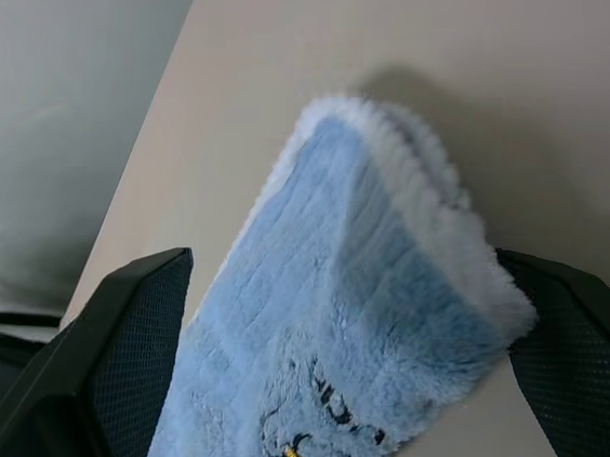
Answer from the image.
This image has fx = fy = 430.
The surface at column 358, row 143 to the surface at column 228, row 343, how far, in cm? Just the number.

10.1

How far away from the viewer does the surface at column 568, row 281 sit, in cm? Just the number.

7.3

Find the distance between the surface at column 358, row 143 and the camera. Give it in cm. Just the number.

10.4

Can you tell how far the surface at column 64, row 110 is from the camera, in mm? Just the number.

534

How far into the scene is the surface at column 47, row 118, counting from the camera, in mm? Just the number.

539

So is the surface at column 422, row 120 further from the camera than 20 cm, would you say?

no

